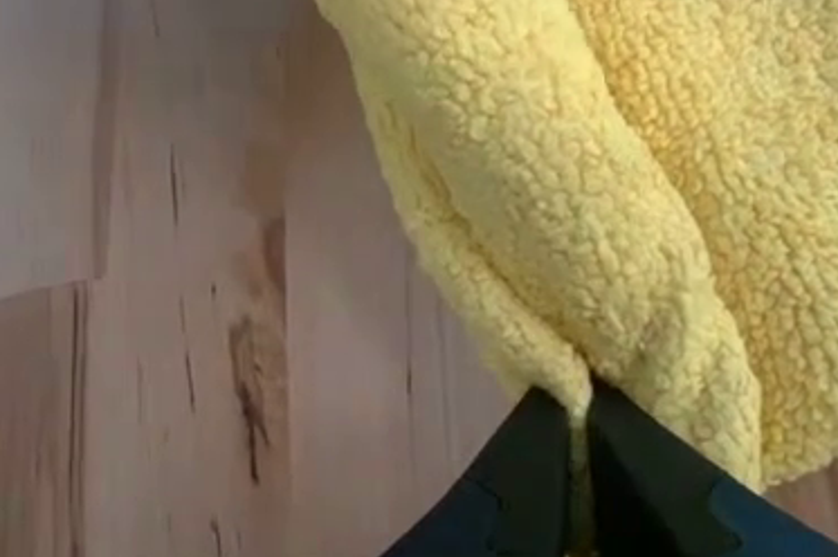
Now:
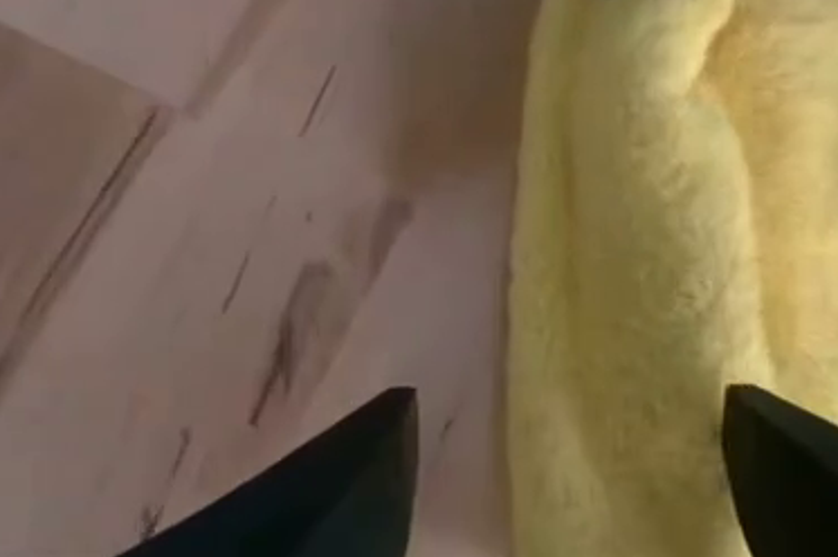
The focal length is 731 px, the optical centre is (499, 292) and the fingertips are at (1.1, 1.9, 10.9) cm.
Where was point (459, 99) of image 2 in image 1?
[274, 89]
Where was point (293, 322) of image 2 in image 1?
[244, 382]
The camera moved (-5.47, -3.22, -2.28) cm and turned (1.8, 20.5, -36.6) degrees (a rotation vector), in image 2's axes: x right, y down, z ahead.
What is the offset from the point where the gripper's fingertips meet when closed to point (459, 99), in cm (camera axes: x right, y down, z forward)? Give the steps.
Same point in image 1: (274, 89)
Lens distortion: small
Without the rotation = (274, 89) rotated by (-1.8, -20.5, 36.6) degrees = (162, -111)
Parallax in x = 162 − 459 = -297 px
Pixels from centre = 162 − 499 = -337 px
Depth = (focal length × move right − pixels from centre × move ahead) ÷ parallax = (731 × (-5.47) − (-337) × (-2.28)) ÷ (-297) = (-3998.57 − 768.36) ÷ (-297) = -4766.93 ÷ (-297) = 16.1 cm
Right of the camera = (x − centre x) × depth ÷ focal length = (459 − 499) × 16.1 ÷ 731 = -0.9 cm
Down from the camera = (y − centre y) × depth ÷ focal length = (99 − 292) × 16.1 ÷ 731 = -4.3 cm
Offset = (right, down, depth) − fingertips = (-0.9, -4.3, 16.1) − (1.1, 1.9, 10.9) = (-2.0, -6.2, 5.2) cm
Would closing now pinch that exact spot? no
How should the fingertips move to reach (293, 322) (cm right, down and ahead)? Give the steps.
Same point in image 1: (244, 382)
Lens distortion: small
Without the rotation = (244, 382) rotated by (-1.8, -20.5, 36.6) degrees = (-102, 124)
Parallax in x = -102 − 293 = -395 px
Pixels from centre = -102 − 499 = -601 px
Depth = (focal length × move right − pixels from centre × move ahead) ÷ parallax = (731 × (-5.47) − (-601) × (-2.28)) ÷ (-395) = (-3998.57 − 1370.28) ÷ (-395) = -5368.85 ÷ (-395) = 13.6 cm
Right of the camera = (x − centre x) × depth ÷ focal length = (293 − 499) × 13.6 ÷ 731 = -3.8 cm
Down from the camera = (y − centre y) × depth ÷ focal length = (322 − 292) × 13.6 ÷ 731 = 0.6 cm
Offset = (right, down, depth) − fingertips = (-3.8, 0.6, 13.6) − (1.1, 1.9, 10.9) = (-4.9, -1.3, 2.7) cm
Would closing now pinch that exact spot? no
